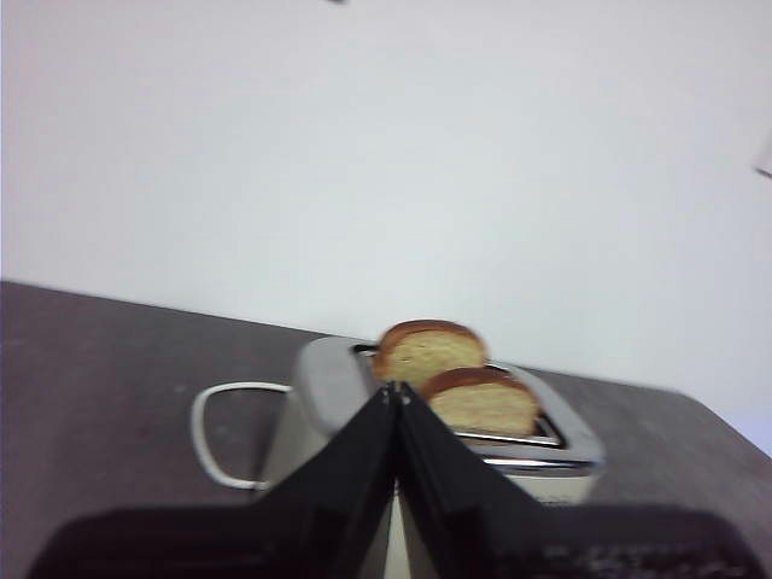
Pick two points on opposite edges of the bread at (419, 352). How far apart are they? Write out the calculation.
True size ≈ 9.1 cm
Opposite edges: (373, 371), (472, 332)
Size in pixels = √((472 − 373)² + (371 − 332)²) = 106 px
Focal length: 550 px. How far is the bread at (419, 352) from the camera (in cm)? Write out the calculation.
Distance from the camera = focal length × true size ÷ size in pixels = 550 × 9.1 ÷ 106 = 47.2 cm
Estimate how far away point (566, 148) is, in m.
0.86
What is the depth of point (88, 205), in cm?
71.9
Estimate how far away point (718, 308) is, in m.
1.10
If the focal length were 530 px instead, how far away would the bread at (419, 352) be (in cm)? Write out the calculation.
Distance from the camera = focal length × true size ÷ size in pixels = 530 × 9.1 ÷ 106 = 45.5 cm
